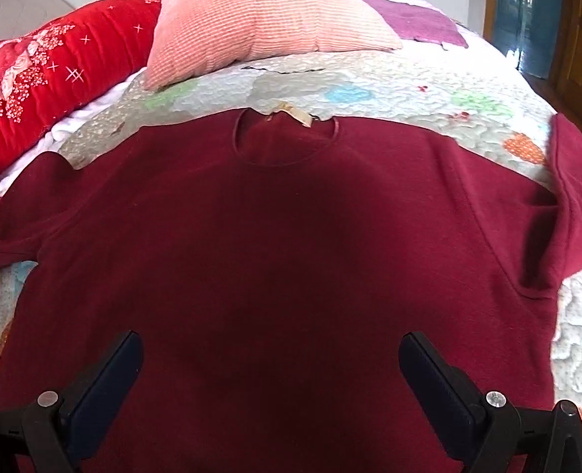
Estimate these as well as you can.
Tell me the distance between the camera and the surface at (x=279, y=248). (Unit: inches) -> Its depth is about 7.1 inches.
Compute the depth difference, the pink pillow @ (x=259, y=20) minus the dark red sweater @ (x=264, y=267). (Unit: inches) -> About 7.5 inches.
Which object has the greater depth, the surface at (x=90, y=131) or the surface at (x=304, y=302)? -> Farther: the surface at (x=90, y=131)
How much is the distance from the dark red sweater @ (x=264, y=267) to the pink pillow @ (x=259, y=20), in inches? -> It's about 15.2 inches.
What's nearer the camera in this picture, the surface at (x=278, y=337) or the surface at (x=435, y=14)? -> Pretty sure it's the surface at (x=278, y=337).
